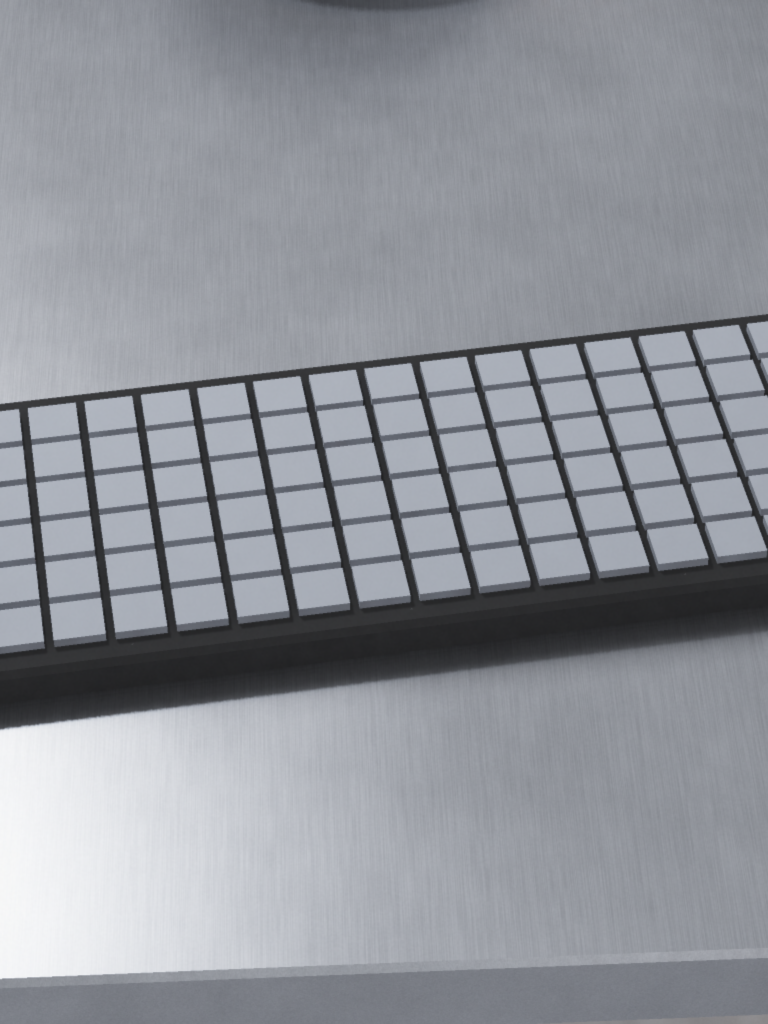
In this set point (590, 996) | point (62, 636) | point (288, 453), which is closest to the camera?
point (590, 996)

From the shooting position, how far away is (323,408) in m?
0.98

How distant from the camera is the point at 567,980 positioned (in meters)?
0.83

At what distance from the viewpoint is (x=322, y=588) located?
0.91 m

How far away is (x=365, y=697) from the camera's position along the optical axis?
2.960 ft

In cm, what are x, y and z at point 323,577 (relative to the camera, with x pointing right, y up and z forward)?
(-1.9, -2.1, 91.7)

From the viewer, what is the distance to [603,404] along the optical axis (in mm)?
979

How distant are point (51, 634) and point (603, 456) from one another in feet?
0.62

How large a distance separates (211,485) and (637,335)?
0.529ft

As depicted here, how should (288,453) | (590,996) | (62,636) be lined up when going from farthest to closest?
1. (288,453)
2. (62,636)
3. (590,996)

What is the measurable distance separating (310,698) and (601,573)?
3.92 inches

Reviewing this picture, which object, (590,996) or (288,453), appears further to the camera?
(288,453)

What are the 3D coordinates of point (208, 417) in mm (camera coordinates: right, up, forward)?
(-58, 31, 975)

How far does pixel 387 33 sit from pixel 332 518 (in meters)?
0.30

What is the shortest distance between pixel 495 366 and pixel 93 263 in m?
0.17

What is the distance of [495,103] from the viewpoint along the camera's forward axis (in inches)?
44.67

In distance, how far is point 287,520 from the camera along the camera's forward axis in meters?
0.94

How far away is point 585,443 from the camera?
962 mm

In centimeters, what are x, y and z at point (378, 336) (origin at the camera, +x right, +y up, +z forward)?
(-0.2, 6.2, 103.1)

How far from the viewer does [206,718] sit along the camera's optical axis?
0.90 meters

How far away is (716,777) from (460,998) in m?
0.11
